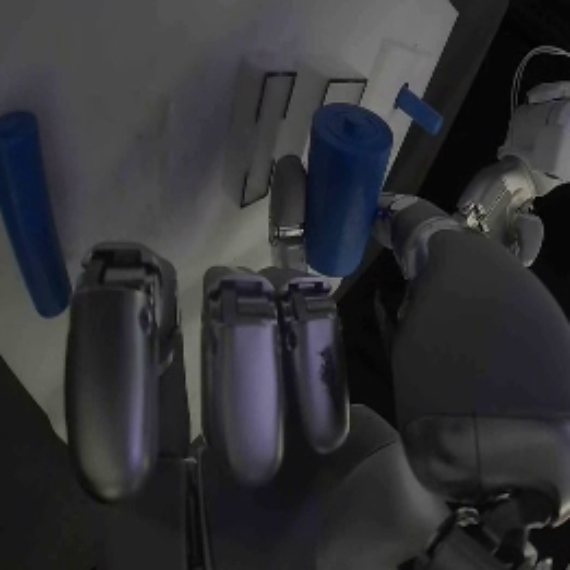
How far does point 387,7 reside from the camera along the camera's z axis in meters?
0.139

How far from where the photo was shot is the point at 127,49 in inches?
2.68

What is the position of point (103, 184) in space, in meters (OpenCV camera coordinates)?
(-0.061, -0.024, 0.087)

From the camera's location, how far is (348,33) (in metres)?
0.130

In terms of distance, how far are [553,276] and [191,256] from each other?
1.008 m

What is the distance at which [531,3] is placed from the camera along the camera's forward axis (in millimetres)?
611

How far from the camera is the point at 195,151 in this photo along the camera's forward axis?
0.110 metres

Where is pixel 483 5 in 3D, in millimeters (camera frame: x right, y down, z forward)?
(266, -312, 268)

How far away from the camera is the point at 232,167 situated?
13.0cm

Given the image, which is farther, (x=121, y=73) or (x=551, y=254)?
(x=551, y=254)

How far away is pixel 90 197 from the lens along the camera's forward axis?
3.38 inches

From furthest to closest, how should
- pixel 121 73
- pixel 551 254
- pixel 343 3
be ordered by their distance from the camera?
1. pixel 551 254
2. pixel 343 3
3. pixel 121 73

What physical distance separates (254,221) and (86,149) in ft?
0.352

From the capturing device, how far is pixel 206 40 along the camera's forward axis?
0.275 ft

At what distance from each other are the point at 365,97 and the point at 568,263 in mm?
939

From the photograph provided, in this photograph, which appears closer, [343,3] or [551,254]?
[343,3]

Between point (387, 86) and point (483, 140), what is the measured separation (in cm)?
76.6

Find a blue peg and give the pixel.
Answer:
(346, 186)
